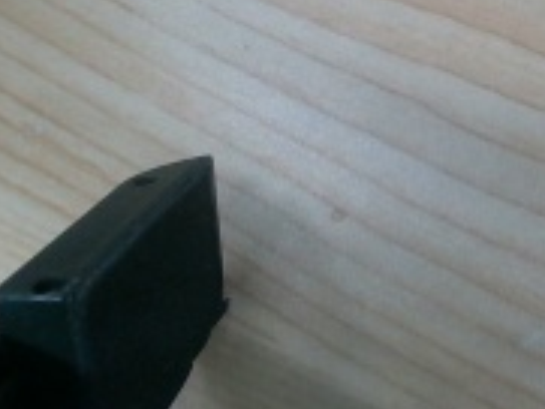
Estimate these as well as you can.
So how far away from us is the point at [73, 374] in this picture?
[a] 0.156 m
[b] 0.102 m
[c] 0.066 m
[c] 0.066 m
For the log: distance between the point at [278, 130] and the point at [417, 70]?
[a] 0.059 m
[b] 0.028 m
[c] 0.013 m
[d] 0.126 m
[b] 0.028 m
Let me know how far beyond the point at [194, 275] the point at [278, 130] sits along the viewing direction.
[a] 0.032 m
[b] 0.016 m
[a] 0.032 m
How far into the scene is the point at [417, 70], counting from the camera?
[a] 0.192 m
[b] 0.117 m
[b] 0.117 m
